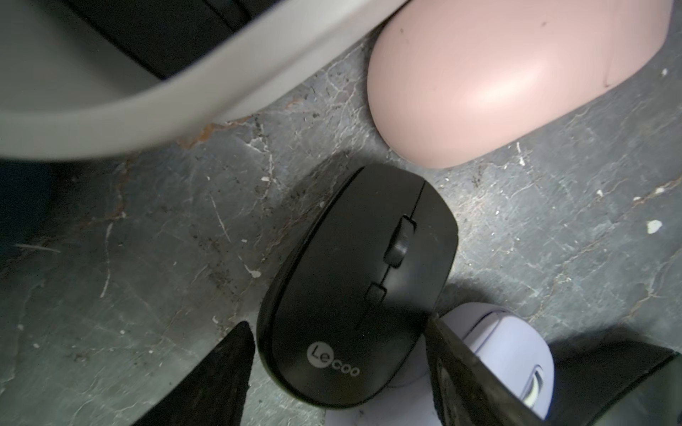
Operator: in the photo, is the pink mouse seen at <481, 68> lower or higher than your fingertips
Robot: higher
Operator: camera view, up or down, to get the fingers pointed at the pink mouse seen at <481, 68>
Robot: up
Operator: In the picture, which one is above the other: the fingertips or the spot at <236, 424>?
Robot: the fingertips
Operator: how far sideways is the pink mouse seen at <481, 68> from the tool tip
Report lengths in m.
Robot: right by 0.041m
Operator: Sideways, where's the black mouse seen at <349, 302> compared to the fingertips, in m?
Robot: right by 0.003m
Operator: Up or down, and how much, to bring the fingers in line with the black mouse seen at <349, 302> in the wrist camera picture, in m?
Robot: up by 0.022m
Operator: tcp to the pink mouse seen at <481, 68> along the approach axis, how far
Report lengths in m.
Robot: 0.017m
